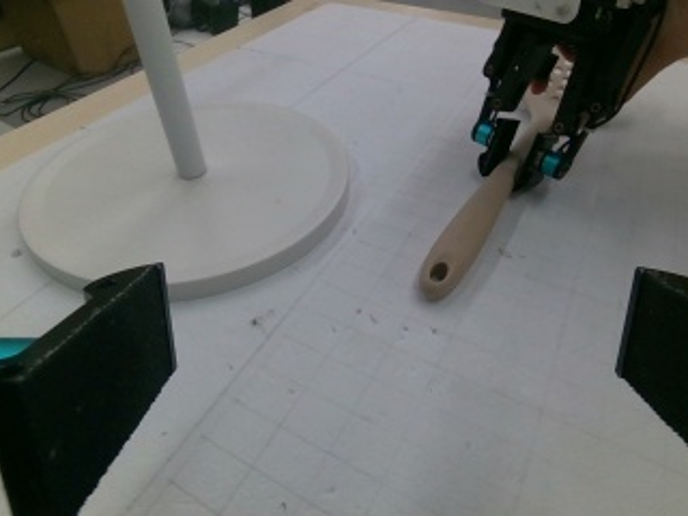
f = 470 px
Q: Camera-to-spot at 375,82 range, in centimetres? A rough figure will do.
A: About 45 cm
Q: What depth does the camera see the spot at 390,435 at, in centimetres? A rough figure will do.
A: About 19 cm
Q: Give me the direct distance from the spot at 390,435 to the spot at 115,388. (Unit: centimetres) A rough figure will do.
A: About 14 cm
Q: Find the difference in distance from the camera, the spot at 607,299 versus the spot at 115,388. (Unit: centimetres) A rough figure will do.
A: About 17 cm
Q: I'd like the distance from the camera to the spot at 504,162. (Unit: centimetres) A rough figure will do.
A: About 32 cm
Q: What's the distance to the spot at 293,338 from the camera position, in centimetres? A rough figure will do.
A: About 23 cm
